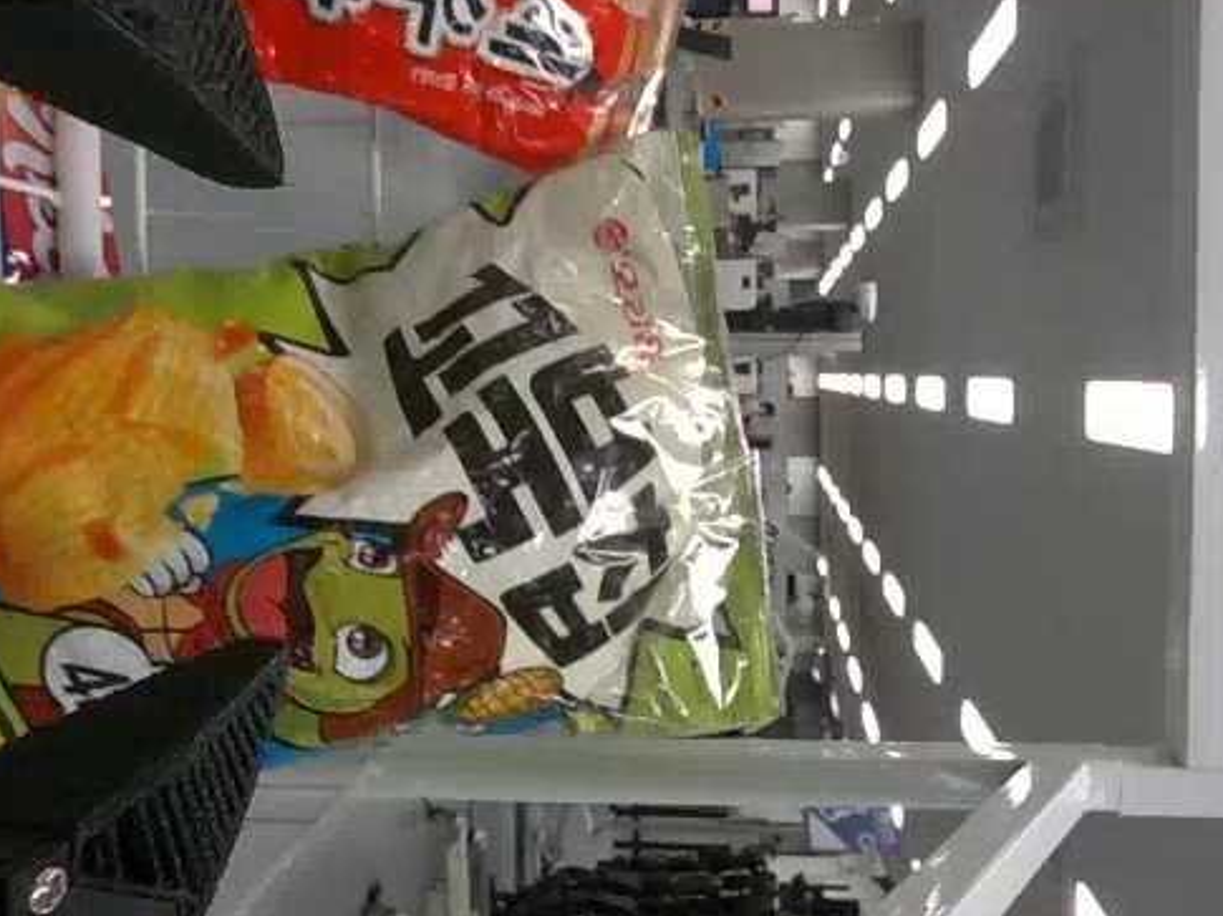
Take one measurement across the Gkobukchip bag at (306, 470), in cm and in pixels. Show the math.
Real size: about 12.9 cm
Edge pixels: (281, 260), (339, 744)
Size in the image = sqrt((339 - 281)^2 + (744 - 260)^2) = 487 px
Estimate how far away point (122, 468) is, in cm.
22.7
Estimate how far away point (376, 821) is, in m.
2.945
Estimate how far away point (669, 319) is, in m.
0.269
